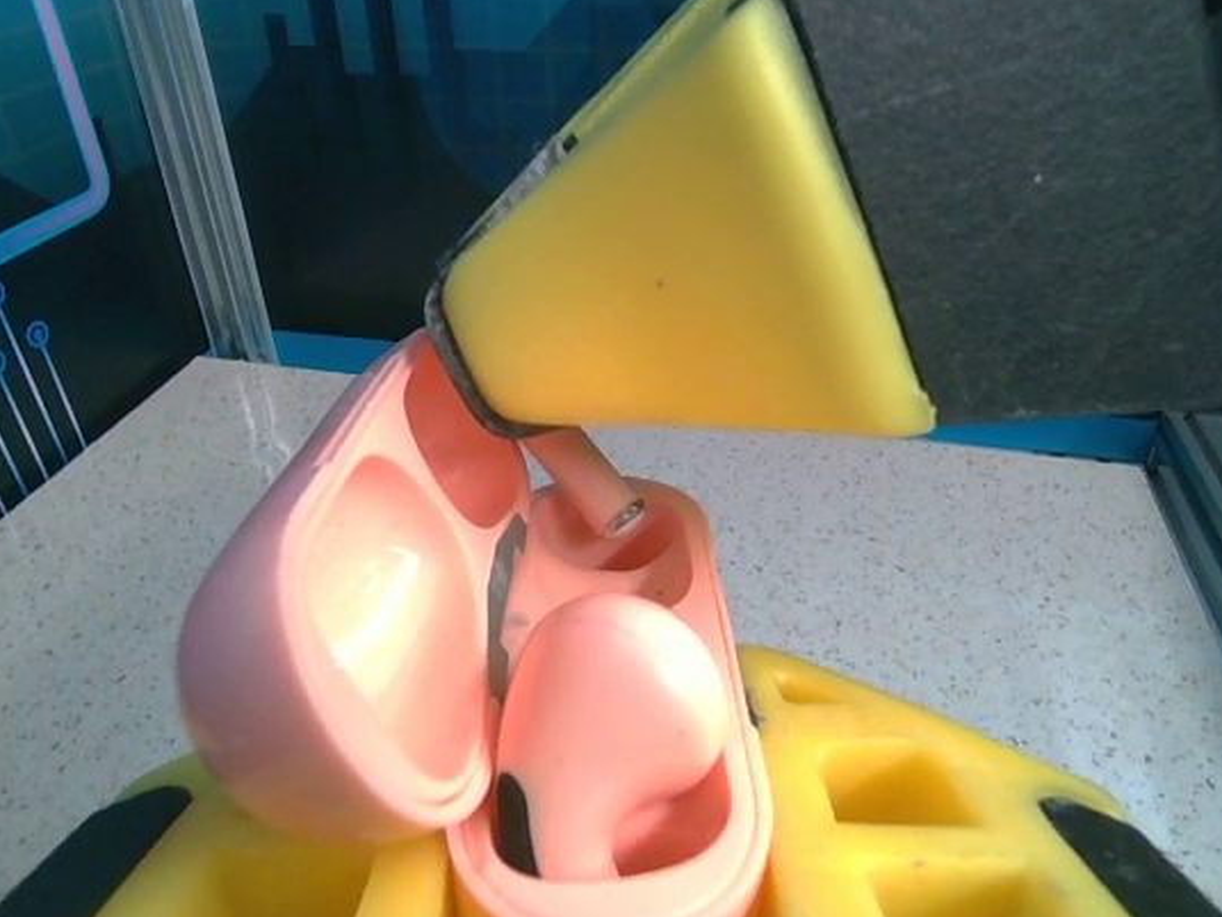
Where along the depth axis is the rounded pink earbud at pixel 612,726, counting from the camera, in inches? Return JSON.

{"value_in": 2.2}

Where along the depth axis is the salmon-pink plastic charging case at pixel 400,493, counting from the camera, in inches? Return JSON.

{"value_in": 2.7}

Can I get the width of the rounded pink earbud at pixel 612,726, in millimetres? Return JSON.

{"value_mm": 14}

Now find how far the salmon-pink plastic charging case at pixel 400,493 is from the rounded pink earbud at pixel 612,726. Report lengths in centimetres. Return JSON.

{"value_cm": 2.5}

